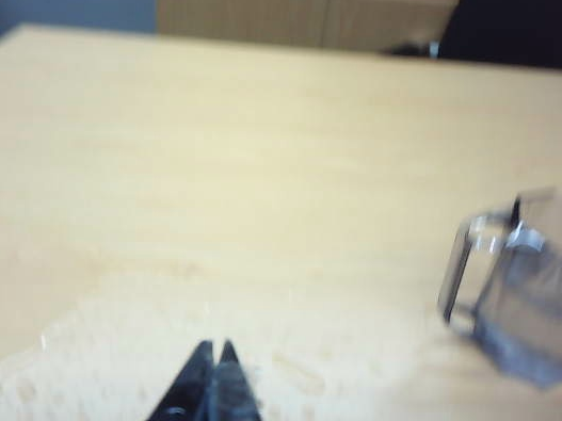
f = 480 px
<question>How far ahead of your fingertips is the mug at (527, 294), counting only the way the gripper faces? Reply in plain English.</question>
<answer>The forward offset of the mug at (527, 294) from the gripper's fingertips along the approach axis is 14.2cm.</answer>
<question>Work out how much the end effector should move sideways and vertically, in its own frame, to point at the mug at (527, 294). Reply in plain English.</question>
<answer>To center the mug at (527, 294) on the tool axis, the gripper moves 15.7cm right and 11.7cm down.</answer>
